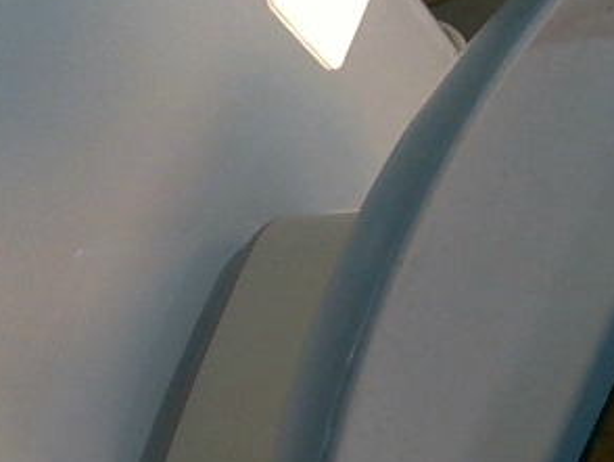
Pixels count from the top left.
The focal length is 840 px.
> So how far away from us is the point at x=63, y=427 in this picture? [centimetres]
42.0 centimetres
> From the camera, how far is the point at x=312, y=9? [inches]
23.6 inches
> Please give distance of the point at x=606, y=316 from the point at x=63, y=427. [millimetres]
337 millimetres
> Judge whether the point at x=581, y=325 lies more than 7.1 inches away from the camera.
No
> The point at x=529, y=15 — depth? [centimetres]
9.7 centimetres
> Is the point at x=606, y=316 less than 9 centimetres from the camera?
No
